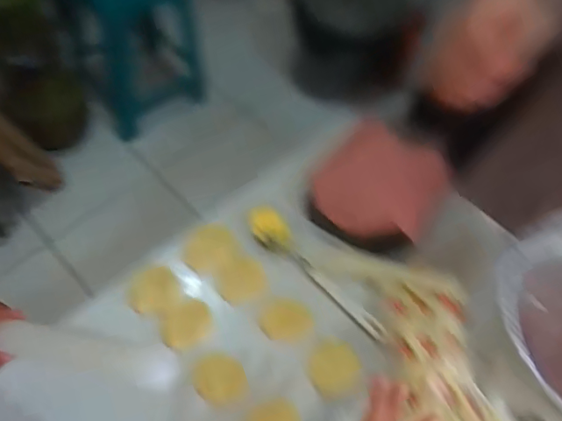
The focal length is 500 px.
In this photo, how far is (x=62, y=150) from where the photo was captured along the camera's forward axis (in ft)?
5.21

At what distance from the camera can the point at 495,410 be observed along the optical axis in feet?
1.56

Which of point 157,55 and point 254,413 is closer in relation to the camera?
point 254,413

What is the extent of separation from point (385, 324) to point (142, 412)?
10.39 inches

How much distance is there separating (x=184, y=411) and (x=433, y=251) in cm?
32.6

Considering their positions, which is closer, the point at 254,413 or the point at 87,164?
the point at 254,413

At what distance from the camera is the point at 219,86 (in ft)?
5.46

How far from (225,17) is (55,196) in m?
0.76

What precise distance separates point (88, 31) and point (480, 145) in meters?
1.28

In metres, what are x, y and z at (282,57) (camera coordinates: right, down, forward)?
(-0.005, -0.479, 1.633)

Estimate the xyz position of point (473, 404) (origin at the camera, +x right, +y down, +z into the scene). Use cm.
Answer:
(17.2, 17.8, 47.1)

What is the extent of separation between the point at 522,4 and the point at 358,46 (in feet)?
4.03

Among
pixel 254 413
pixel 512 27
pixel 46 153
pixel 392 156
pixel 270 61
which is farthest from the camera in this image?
pixel 270 61

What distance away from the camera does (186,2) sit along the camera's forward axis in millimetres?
1517

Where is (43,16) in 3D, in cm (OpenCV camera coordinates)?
(-74.6, -60.7, 152.0)

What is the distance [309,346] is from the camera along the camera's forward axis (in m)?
0.50

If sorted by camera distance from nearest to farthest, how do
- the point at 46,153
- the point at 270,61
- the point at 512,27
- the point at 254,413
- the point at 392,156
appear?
the point at 512,27
the point at 254,413
the point at 392,156
the point at 46,153
the point at 270,61

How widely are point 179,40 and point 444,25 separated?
51.14 inches

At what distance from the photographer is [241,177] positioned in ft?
5.16

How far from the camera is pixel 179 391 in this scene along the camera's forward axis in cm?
48.2

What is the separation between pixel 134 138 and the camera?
164.4 centimetres

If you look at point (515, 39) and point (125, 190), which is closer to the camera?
point (515, 39)

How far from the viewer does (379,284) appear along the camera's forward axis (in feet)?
1.80
